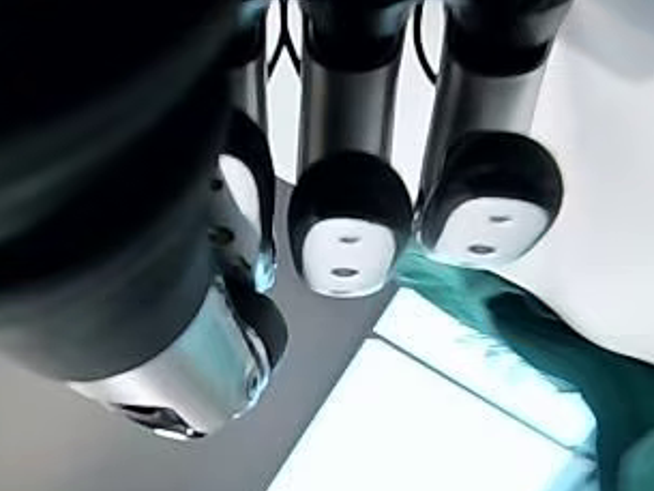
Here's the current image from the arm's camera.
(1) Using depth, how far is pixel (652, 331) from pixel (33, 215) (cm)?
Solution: It comes to 28.3 cm.
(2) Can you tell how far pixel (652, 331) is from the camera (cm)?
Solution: 28.5 cm.
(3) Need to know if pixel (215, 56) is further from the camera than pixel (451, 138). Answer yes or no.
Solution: No
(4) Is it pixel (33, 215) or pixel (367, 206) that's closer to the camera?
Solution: The closer one is pixel (33, 215).
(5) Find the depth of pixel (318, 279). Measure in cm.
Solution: The camera is 13.7 cm from pixel (318, 279).
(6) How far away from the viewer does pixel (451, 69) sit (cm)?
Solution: 11.7 cm.
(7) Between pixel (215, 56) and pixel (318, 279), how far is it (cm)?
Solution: About 7.5 cm.
